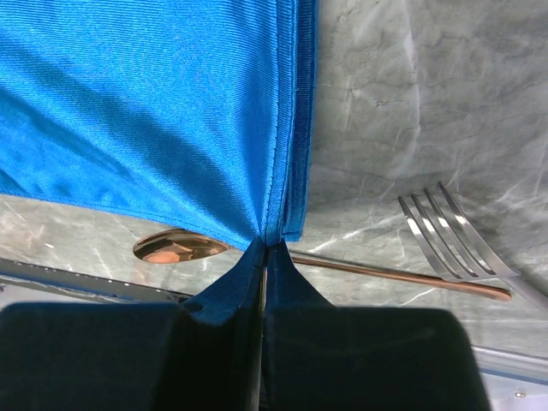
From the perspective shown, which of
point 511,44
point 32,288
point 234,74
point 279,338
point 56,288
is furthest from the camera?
point 32,288

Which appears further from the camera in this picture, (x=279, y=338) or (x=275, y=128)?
(x=275, y=128)

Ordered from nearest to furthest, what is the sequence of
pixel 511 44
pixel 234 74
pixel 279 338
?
1. pixel 279 338
2. pixel 511 44
3. pixel 234 74

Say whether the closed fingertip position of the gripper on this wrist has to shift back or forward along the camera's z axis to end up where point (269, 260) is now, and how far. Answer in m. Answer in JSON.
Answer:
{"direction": "back", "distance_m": 0.037}

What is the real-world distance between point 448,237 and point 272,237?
7.0 centimetres

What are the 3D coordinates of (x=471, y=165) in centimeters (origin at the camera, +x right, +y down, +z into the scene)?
(6.3, -1.3, 11.0)

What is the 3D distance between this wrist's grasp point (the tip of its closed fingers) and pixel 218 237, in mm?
32

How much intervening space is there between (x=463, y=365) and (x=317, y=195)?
11.5 centimetres

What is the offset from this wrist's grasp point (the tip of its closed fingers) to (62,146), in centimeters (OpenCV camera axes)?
(-9.3, -4.4, 0.1)

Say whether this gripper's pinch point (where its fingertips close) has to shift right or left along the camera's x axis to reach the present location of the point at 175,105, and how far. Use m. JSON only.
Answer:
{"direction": "left", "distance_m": 0.031}

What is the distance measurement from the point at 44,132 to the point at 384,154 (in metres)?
0.141

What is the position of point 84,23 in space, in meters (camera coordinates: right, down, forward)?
(-0.057, -0.053, 0.097)

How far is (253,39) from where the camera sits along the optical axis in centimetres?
8.7

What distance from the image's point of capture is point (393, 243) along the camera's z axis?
0.537ft

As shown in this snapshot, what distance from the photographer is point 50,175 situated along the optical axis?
0.175m

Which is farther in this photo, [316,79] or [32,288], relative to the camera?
[32,288]

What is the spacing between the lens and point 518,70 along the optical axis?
8.1 cm

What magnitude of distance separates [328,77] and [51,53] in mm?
91

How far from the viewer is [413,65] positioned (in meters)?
0.085

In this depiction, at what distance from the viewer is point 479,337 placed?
0.257m

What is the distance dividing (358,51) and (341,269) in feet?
0.449

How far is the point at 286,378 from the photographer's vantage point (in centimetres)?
3.0

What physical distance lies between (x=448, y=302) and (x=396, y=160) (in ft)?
0.461

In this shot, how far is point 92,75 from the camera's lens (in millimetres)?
113

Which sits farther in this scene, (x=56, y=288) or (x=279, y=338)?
(x=56, y=288)

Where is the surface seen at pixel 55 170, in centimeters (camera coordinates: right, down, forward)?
(-11.5, -1.7, 17.1)

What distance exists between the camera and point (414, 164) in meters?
0.115
